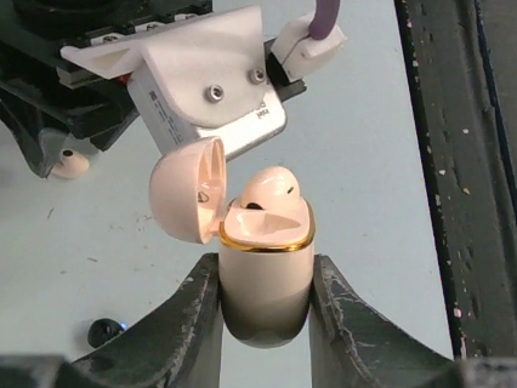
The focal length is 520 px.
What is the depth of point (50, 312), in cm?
29.3
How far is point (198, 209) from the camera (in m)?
0.117
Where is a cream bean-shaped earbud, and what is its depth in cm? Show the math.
Position in the image: (271, 193)
Edge pixels: (242, 194), (297, 184)
Apparent size = √((297 − 242)² + (194 − 184)²) = 56 px
Actual size ≈ 1.3 cm
Distance = focal length × actual size ÷ apparent size = 520 × 1.3 ÷ 56 = 12.1 cm
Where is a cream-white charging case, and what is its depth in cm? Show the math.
Position in the image: (267, 250)
Edge pixels: (186, 145), (303, 319)
Apparent size = √((303 − 186)² + (319 − 145)²) = 210 px
Actual size ≈ 4.9 cm
Distance = focal length × actual size ÷ apparent size = 520 × 4.9 ÷ 210 = 12.1 cm
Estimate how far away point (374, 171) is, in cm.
35.5
